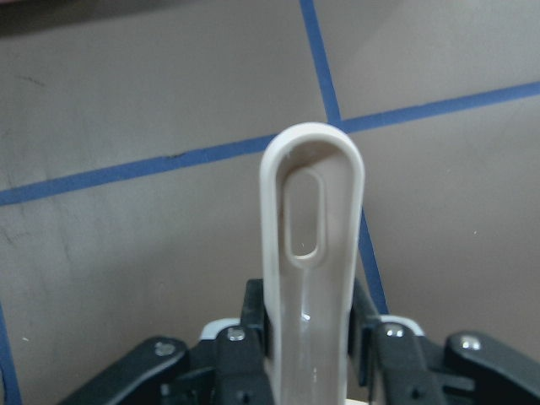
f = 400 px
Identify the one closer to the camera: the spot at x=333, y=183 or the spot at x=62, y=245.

spot at x=333, y=183

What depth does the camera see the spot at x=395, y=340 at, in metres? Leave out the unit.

0.105

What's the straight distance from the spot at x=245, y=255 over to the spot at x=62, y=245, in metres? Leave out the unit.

0.114

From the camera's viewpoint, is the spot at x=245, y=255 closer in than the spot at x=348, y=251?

No

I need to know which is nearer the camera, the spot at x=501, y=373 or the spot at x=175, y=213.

spot at x=501, y=373

